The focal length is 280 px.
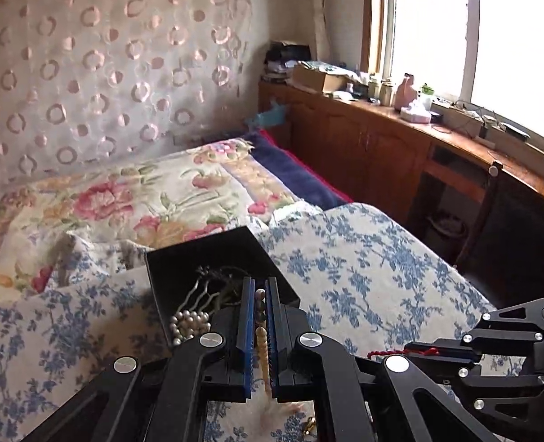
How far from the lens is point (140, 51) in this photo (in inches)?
57.83

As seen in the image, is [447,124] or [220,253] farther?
[447,124]

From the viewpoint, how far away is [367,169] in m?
1.511

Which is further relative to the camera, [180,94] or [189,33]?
[180,94]

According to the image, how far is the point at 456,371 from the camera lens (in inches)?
5.26

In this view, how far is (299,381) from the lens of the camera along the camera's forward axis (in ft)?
0.225

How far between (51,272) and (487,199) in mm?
1330

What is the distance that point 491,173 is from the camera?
580 millimetres

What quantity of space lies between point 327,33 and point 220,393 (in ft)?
7.571

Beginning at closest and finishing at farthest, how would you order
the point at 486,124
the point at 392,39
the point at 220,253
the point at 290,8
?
the point at 220,253
the point at 486,124
the point at 392,39
the point at 290,8

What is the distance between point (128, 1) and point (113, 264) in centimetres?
173.5

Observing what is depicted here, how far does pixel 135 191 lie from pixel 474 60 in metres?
1.900

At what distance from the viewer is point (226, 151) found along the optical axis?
1.355 metres

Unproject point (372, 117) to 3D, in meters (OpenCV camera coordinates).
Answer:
(0.550, -0.555, 1.354)

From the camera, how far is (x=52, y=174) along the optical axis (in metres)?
1.515

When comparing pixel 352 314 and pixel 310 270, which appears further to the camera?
pixel 310 270

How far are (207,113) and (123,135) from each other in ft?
2.187

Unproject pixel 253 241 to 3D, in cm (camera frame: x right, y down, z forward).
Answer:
(-2.1, 2.4, 31.9)

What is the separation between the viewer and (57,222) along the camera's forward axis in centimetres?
83.5

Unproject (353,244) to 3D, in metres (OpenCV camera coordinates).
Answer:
(0.122, 0.036, 0.402)

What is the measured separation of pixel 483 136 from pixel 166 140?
2127 millimetres

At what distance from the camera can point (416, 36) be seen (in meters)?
1.348

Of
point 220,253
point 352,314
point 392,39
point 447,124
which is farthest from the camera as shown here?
point 392,39
